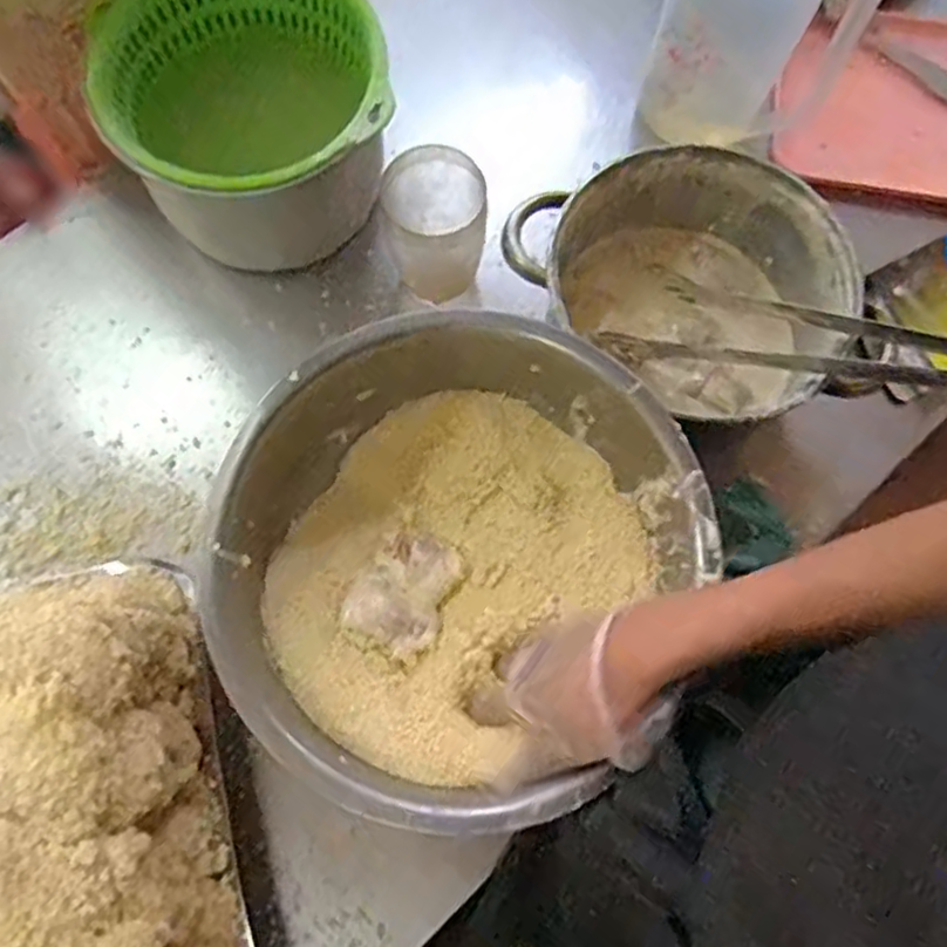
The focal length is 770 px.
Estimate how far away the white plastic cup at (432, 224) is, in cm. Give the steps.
Edge pixels: (432, 144), (432, 303)
Real size ≈ 13.4 cm
Size in the image = 303 - 144 = 159 px
Depth = focal length · real size / size in the image = 770 · 13.4 / 159 = 64.9 cm
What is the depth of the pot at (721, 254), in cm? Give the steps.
Edge pixels: (503, 230), (946, 385)
Real size ≈ 38.0 cm
Size in the image = √((946 - 503)² + (385 - 230)²) = 469 px
Depth = focal length · real size / size in the image = 770 · 38.0 / 469 = 62.4 cm
